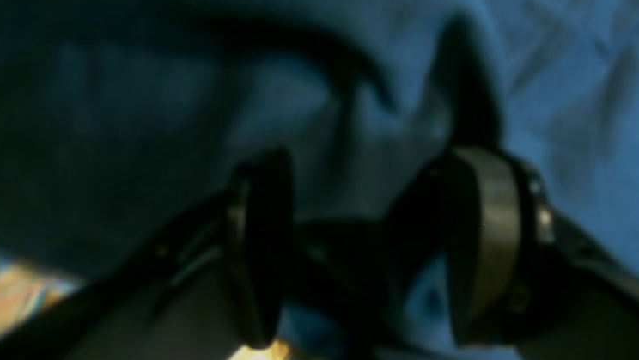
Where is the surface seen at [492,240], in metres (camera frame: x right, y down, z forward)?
(0.032, 0.011, 0.082)

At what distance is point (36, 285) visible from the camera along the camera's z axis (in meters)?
0.17

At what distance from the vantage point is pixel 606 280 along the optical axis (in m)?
0.07

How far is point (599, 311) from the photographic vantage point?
0.07 meters

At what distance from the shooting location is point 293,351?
18.0 centimetres

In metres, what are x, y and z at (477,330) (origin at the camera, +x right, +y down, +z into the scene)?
(0.032, 0.030, 0.089)

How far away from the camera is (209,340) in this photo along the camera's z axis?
0.298ft

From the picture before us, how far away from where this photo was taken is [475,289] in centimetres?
8.5

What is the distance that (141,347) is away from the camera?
72mm

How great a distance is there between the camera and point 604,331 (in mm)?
65

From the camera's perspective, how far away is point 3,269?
17.5 cm

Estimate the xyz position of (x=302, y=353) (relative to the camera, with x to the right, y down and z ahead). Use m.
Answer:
(-0.006, 0.067, 0.179)
